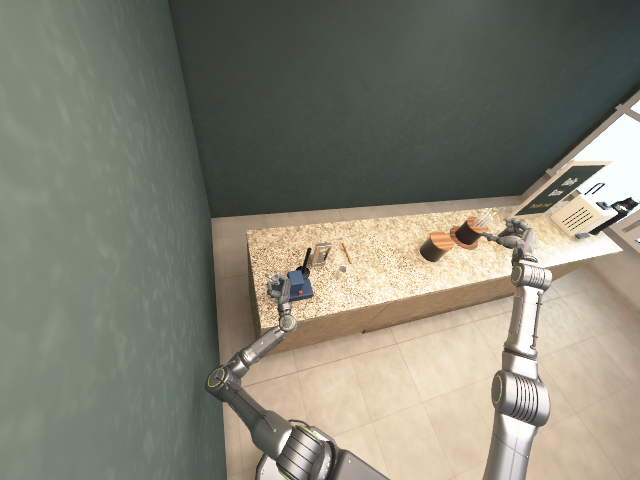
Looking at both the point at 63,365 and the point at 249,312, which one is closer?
the point at 63,365

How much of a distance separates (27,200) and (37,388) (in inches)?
7.66

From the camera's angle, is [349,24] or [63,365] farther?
[349,24]

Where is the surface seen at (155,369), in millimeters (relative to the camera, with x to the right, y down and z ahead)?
(-384, 303, 597)

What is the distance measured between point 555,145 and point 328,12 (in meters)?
3.868

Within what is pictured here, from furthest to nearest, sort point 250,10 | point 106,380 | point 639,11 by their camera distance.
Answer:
point 639,11 > point 250,10 > point 106,380

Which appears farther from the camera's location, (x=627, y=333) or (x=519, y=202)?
(x=519, y=202)

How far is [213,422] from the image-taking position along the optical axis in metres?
1.381

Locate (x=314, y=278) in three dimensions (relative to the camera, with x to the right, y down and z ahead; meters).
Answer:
(-0.037, 0.257, 1.703)

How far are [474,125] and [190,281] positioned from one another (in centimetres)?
329.8

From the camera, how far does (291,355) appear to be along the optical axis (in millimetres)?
2229

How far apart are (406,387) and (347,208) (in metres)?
2.165

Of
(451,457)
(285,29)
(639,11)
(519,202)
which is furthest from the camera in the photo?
(519,202)

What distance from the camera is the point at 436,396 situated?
2.266 meters

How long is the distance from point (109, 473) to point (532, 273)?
1.001 meters

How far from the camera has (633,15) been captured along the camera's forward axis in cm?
236.5

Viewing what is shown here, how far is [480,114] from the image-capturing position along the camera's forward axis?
2813 millimetres

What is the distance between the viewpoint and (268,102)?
208.0 cm

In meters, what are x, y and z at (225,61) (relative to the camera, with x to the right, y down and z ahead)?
(-0.658, -1.243, 1.778)

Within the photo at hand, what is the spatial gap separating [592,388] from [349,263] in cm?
301.6

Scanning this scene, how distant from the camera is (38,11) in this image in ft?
1.068

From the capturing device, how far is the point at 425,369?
2.390 metres

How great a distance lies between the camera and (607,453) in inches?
89.26
